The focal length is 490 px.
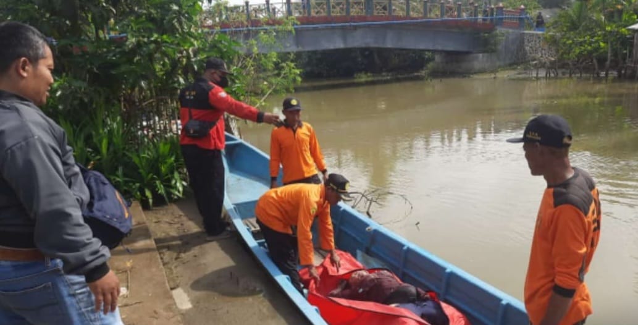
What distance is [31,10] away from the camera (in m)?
5.20

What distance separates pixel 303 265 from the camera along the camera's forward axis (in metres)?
3.57

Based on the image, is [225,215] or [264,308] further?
[225,215]

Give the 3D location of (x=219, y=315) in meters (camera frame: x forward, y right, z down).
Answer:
(3.40, -0.69, 1.07)

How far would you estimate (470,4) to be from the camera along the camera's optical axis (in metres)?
26.0

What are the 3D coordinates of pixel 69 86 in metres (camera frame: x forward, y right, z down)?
(5.30, -2.71, -0.82)

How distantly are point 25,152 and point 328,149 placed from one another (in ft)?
31.0

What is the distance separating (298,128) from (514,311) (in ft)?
8.47

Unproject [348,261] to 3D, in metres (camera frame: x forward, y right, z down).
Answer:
(3.86, 0.23, 0.78)

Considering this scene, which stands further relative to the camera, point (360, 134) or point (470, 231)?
point (360, 134)

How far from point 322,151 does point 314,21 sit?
10924 millimetres

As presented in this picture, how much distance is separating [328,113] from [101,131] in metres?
11.1

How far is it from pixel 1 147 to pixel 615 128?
470 inches

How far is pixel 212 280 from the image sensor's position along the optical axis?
3.91m

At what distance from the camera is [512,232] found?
582 cm

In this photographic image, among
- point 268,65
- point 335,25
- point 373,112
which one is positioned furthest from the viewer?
point 335,25

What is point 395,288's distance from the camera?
3.26 m

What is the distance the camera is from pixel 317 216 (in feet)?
12.2

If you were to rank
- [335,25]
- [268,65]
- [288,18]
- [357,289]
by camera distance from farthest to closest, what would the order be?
[335,25] → [288,18] → [268,65] → [357,289]

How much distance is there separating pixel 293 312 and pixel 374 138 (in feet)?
28.6

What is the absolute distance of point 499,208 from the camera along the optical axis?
656cm

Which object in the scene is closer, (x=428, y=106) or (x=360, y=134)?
(x=360, y=134)

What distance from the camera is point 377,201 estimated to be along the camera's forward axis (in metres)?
7.11
